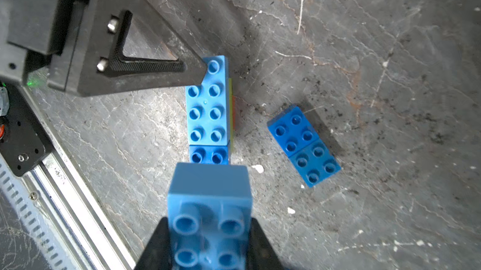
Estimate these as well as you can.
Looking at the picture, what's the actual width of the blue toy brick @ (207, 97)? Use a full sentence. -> Side to side, the width of the blue toy brick @ (207, 97) is about 33 millimeters.
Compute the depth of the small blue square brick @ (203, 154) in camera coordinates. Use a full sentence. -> The distance between the lens and the small blue square brick @ (203, 154) is 163 millimeters.
